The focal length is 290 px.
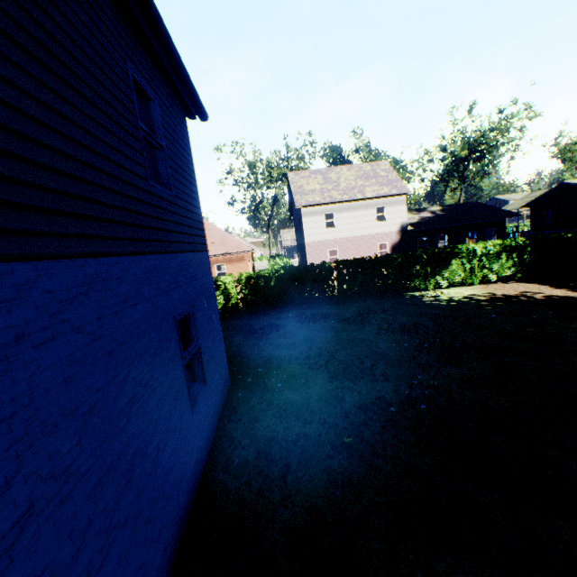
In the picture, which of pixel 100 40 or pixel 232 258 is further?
pixel 232 258

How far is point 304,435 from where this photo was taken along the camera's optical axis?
5.22 m

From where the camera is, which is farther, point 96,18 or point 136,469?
point 96,18

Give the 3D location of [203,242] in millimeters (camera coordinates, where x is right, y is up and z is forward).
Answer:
(-2004, 1092, 6785)

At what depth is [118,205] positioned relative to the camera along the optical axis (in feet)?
10.3

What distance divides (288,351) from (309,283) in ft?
22.4

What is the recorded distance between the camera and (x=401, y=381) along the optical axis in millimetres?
6633

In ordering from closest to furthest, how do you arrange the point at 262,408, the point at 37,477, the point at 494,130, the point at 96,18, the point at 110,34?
the point at 37,477
the point at 96,18
the point at 110,34
the point at 262,408
the point at 494,130

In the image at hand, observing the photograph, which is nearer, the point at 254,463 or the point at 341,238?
the point at 254,463

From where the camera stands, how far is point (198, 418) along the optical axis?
480 cm

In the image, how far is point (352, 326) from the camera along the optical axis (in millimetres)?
11211

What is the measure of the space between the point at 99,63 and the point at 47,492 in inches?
157

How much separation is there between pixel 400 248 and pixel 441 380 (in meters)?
24.2

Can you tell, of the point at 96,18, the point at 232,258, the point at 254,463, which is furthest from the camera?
the point at 232,258

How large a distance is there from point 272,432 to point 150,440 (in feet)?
9.15

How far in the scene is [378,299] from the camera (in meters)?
15.3

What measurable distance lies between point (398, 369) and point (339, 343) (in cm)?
260

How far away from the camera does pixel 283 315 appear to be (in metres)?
14.4

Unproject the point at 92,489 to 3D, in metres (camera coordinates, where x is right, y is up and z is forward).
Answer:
(-1.48, -1.51, 2.18)

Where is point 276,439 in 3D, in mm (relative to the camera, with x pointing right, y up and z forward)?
(-219, -2719, 5195)

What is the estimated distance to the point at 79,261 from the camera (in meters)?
2.38

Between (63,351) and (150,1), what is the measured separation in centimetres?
458

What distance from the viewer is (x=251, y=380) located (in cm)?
766
